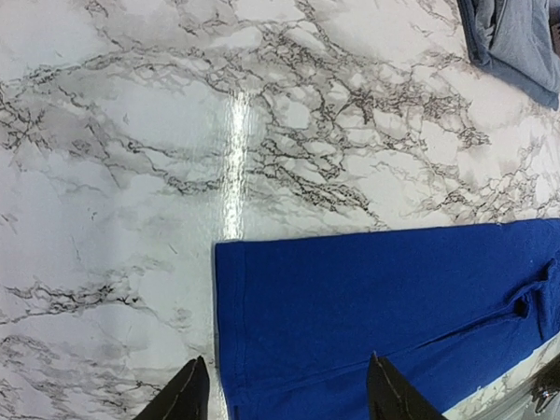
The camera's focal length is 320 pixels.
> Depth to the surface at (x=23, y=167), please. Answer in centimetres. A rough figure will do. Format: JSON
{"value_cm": 16}
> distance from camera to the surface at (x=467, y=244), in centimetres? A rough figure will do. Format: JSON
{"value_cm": 29}
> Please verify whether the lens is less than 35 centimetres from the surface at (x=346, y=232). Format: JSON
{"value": true}
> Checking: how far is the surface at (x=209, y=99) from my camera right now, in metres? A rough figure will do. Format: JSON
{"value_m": 0.21}
